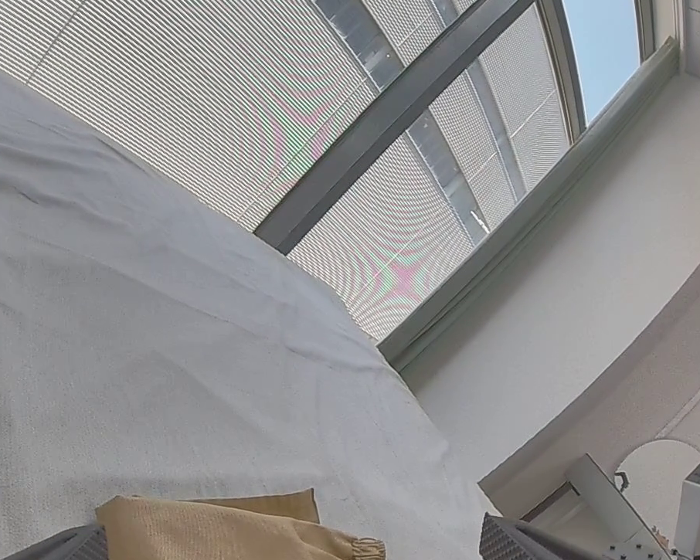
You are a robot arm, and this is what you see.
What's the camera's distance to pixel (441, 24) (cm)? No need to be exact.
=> Roughly 146 centimetres.
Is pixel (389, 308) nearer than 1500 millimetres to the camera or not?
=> Nope.
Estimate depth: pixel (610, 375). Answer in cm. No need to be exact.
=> Roughly 189 centimetres.
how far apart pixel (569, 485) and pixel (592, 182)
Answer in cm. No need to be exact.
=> Roughly 170 centimetres.
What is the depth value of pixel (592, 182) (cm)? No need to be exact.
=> Roughly 210 centimetres.
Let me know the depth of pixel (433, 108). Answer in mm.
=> Roughly 1566 millimetres.
